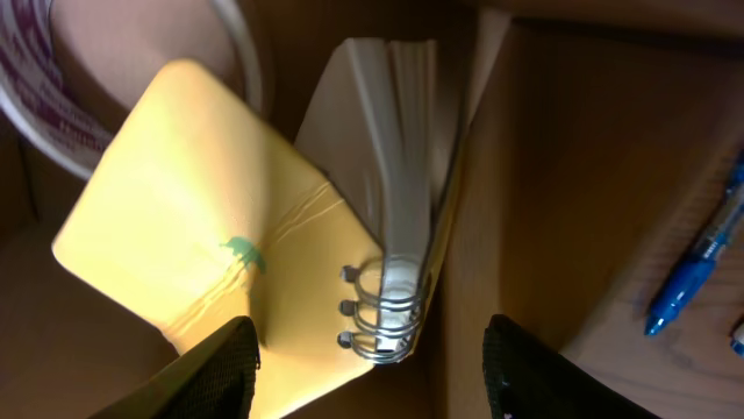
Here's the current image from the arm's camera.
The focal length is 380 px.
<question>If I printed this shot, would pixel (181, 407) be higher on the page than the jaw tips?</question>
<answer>No.</answer>
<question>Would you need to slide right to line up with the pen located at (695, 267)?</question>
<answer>Yes.</answer>
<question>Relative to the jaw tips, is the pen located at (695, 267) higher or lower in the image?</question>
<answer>In the image, the pen located at (695, 267) appears higher than the jaw tips.</answer>
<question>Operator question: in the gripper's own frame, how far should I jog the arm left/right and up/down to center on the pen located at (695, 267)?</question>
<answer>The alignment correction needed for the pen located at (695, 267) in gripper coordinates is 163 mm to the right and 33 mm down.</answer>
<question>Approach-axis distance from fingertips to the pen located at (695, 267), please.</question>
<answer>For the fingertips to be even with the pen located at (695, 267), the arm must advance 87 mm.</answer>
